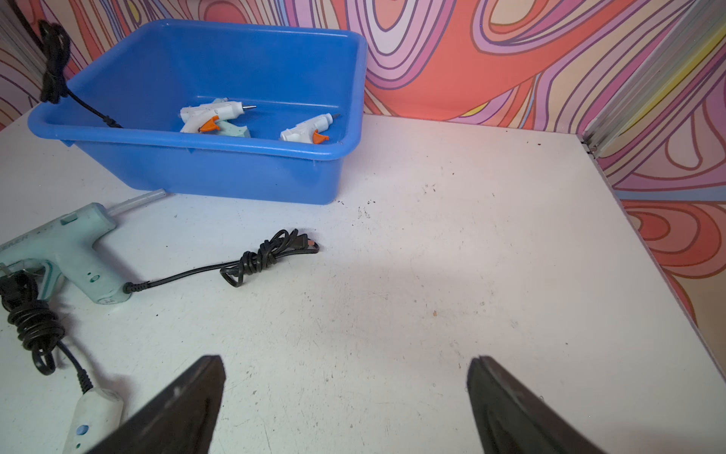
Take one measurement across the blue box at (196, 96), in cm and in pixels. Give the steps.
Real size ≈ 30.6 cm
Edge pixels: (189, 193), (202, 21)
Size in the image = √((202 − 189)² + (193 − 21)²) = 172 px
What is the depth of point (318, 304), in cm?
31.7
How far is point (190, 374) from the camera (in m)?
0.08
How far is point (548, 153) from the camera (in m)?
0.49
